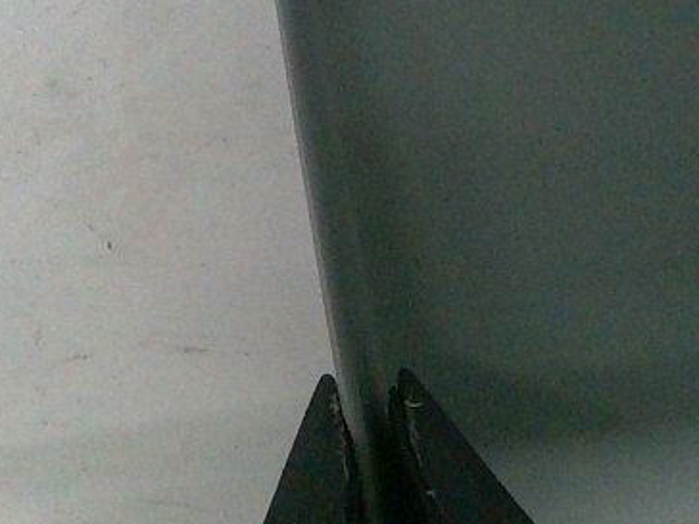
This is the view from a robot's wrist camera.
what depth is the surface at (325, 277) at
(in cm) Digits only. 11.7
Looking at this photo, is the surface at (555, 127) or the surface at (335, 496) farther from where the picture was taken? surface at (555, 127)
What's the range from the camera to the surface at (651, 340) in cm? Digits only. 11.8
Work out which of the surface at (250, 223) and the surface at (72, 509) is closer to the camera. surface at (72, 509)
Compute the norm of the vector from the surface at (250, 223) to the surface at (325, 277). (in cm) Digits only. 1.7
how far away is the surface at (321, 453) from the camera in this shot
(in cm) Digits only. 8.1
